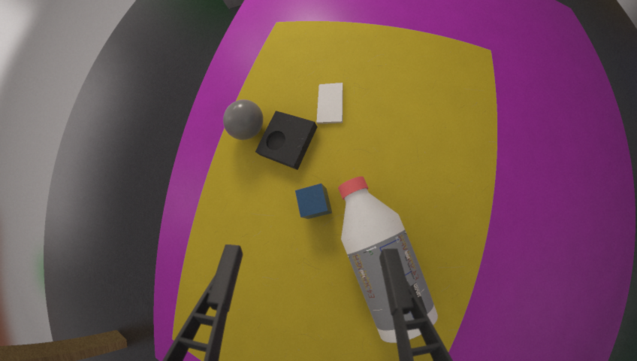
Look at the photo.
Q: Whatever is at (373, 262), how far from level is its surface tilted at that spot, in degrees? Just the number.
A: 16
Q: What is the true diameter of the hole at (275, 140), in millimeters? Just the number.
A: 27
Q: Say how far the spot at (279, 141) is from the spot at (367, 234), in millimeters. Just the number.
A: 173
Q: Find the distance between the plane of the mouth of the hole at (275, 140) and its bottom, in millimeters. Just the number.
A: 7
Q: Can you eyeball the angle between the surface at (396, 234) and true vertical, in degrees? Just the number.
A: 51
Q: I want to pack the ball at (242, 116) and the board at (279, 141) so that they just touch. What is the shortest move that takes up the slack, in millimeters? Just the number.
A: 8
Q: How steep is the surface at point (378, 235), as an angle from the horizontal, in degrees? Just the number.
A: 7
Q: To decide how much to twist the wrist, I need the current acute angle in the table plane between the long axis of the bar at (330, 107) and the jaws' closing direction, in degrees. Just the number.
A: 88
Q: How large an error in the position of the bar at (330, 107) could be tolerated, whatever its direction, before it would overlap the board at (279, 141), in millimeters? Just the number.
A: 4
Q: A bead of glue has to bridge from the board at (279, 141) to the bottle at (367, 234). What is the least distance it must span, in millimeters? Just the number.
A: 67
